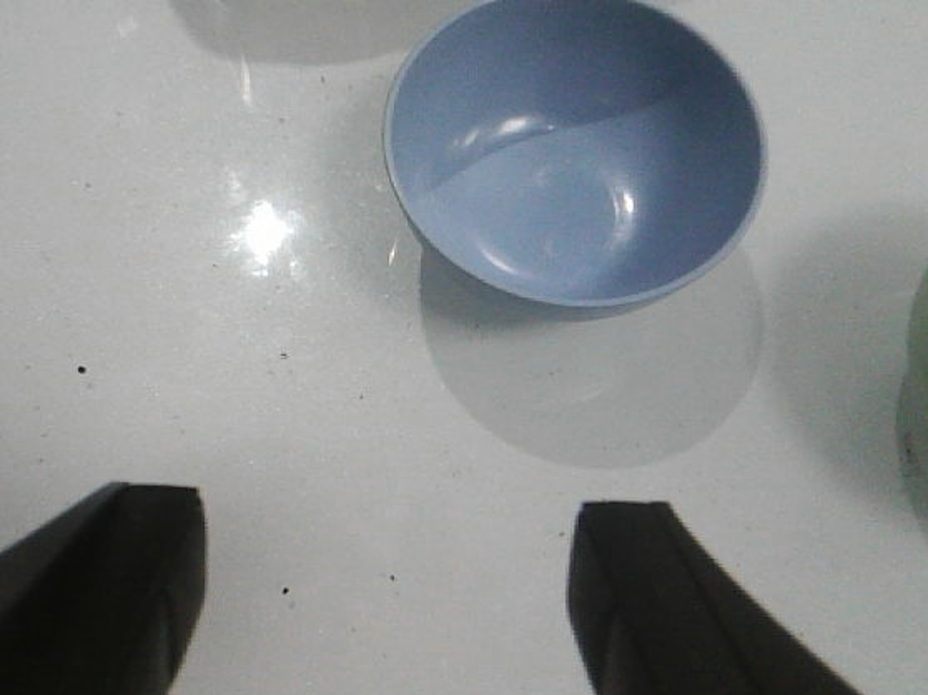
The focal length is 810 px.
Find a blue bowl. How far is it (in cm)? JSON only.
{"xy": [574, 140], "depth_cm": 34.3}
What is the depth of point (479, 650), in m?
0.279
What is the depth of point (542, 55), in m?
0.330
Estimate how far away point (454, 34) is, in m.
0.310
